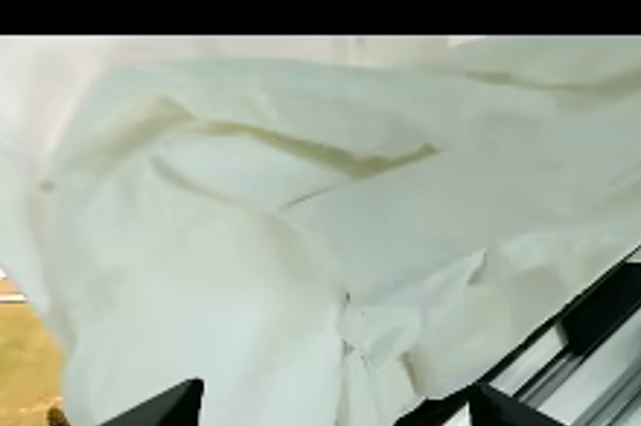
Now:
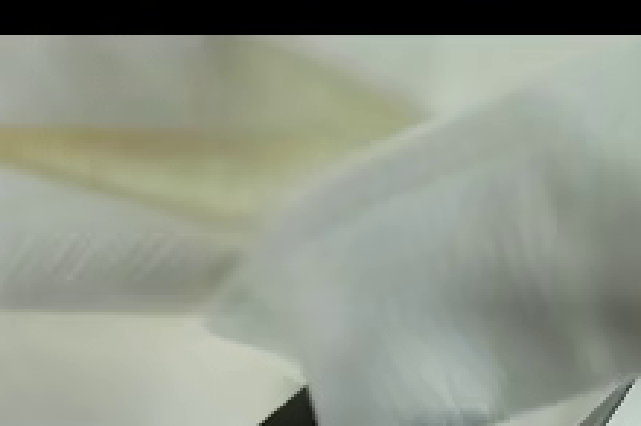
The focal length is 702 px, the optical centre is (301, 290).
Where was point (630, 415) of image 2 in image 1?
[580, 392]
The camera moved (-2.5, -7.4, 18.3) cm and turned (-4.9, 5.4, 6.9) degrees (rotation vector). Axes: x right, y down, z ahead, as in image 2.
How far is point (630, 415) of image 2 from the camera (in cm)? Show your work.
Same point in image 1: (580, 392)
Lens distortion: small
Corrected for the turn = (580, 392) rotated by (4.9, -5.4, -6.9) degrees = (511, 300)
Parallax in x = 511 − 630 = -119 px
Pixels from centre = 511 − 301 = 210 px
Depth = (focal length × move right − pixels from centre × move ahead) / parallax = (702 × (-2.5) − 210 × 18.3) / (-119) = (-1755 − 3843) / (-119) = -5598 / (-119) = 47.0 cm
